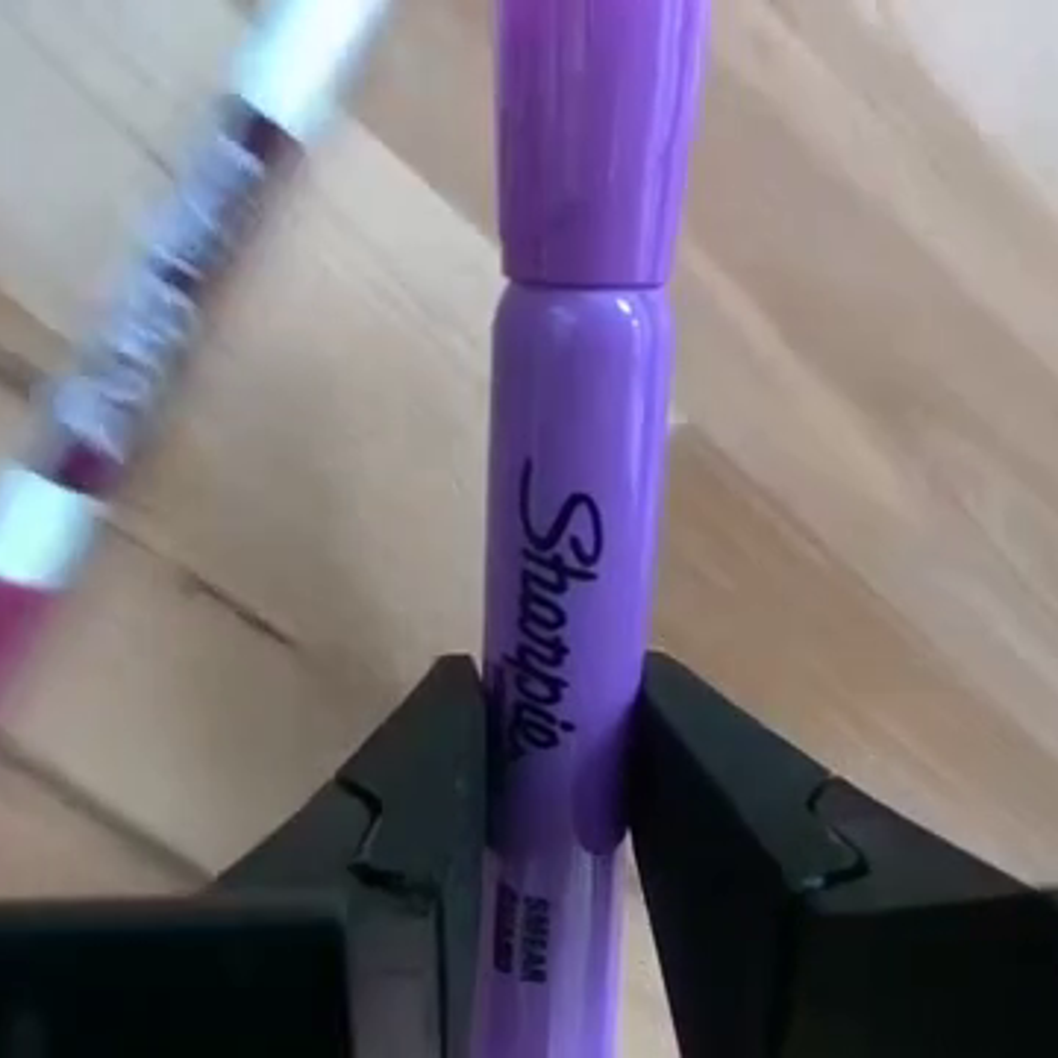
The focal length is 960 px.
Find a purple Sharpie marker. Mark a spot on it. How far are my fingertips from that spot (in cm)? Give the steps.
Where the fingertips would meet: pixel (551, 695), depth ~ 10.9 cm
Purple Sharpie marker: pixel (571, 442), depth ~ 8.0 cm
Forward = object depth - fingertip depth = 8.0 - 10.9 = -2.9 cm
Right of the fingertips ~ -0.1 cm
Down from the fingertips ~ -2.6 cm
Distance = sqrt(forward**2 + right**2 + down**2) = sqrt((-2.9)**2 + (-0.1)**2 + (-2.6)**2) = 3.9 cm
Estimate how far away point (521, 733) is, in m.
0.09
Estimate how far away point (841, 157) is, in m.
0.12
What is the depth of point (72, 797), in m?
0.12
